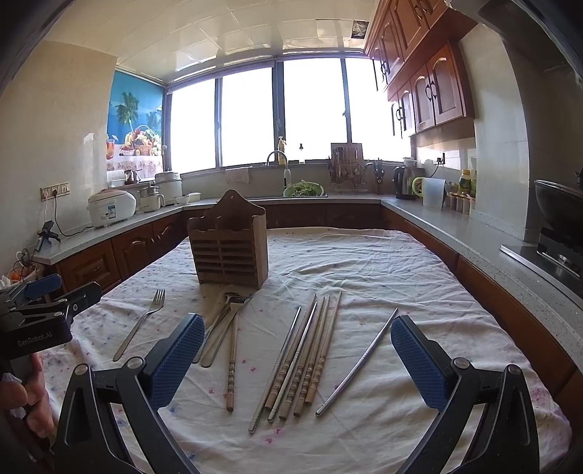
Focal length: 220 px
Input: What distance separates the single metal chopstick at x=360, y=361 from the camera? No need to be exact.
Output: Approx. 23 centimetres
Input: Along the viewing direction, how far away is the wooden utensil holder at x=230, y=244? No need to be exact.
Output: Approx. 40 centimetres
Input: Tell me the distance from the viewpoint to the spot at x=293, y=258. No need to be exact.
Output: Approx. 56 centimetres
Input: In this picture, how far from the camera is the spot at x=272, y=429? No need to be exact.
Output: Approx. 15 centimetres
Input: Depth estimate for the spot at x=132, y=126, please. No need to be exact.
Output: Approx. 148 centimetres
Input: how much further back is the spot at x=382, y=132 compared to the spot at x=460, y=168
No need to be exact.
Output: Approx. 73 centimetres
